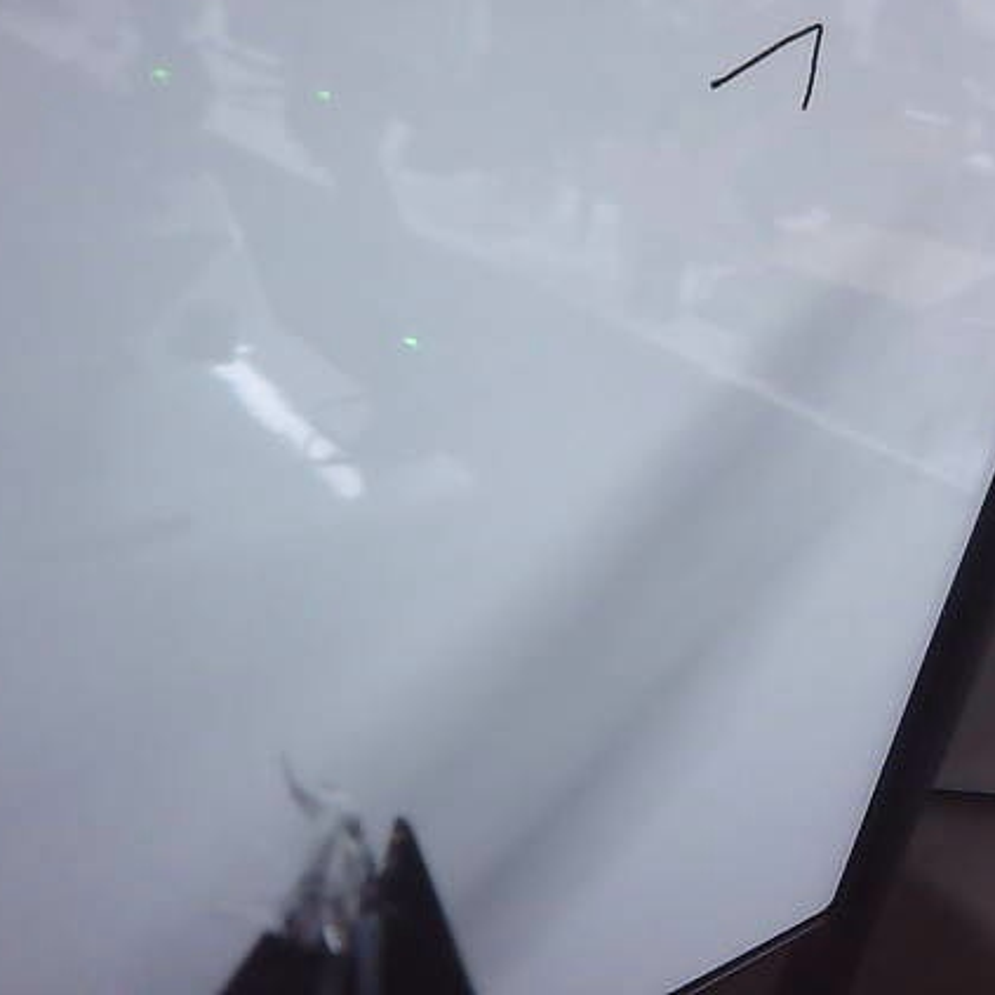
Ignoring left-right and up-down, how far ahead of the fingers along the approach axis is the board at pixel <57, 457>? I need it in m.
0.171 meters
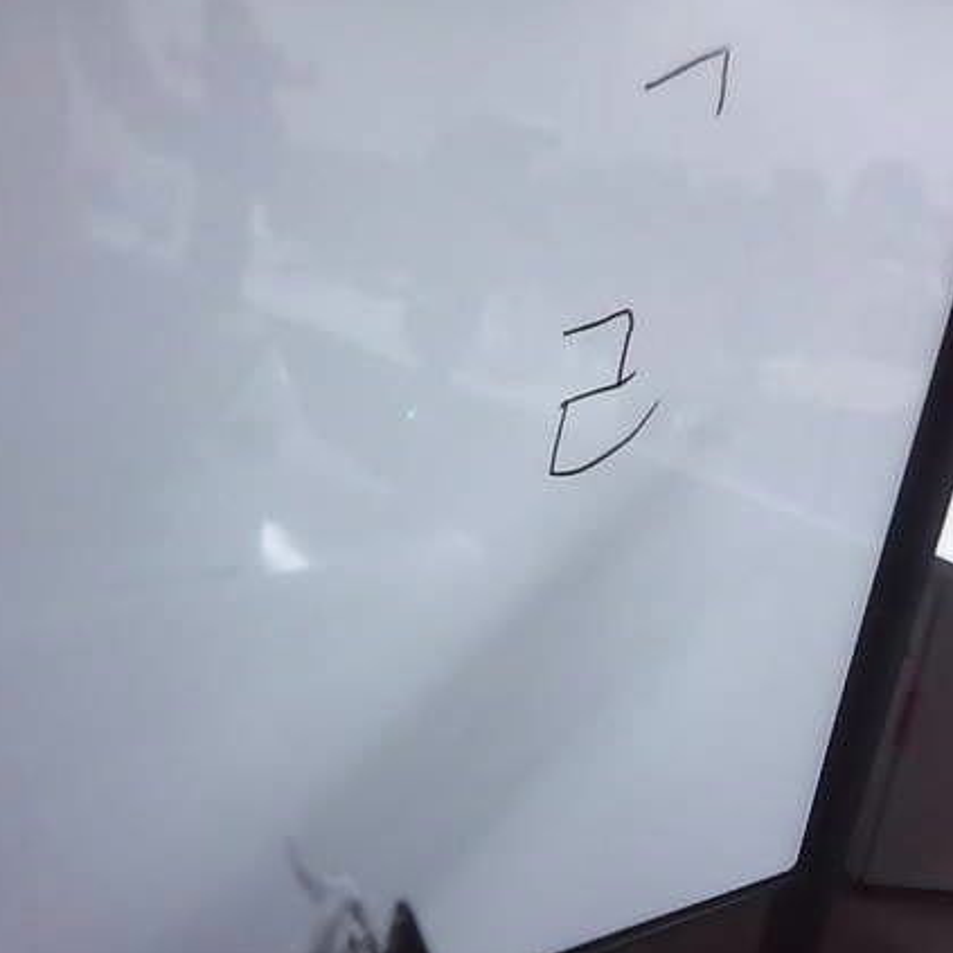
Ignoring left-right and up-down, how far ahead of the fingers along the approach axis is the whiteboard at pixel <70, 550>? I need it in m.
0.268 meters
